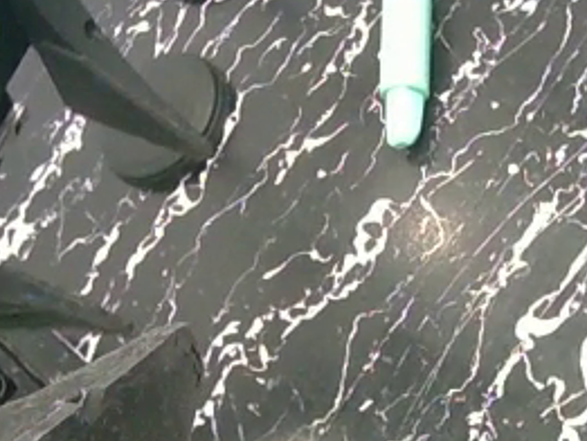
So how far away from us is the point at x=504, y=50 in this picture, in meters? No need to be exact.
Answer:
0.56 meters.
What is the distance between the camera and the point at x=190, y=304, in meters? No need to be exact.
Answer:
0.62 meters.
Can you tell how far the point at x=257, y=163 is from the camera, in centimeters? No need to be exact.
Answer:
64 centimeters.
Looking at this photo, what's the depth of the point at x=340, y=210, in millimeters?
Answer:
582 millimeters.
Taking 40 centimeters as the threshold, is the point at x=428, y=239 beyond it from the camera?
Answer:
Yes.
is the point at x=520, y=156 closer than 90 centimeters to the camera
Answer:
Yes.
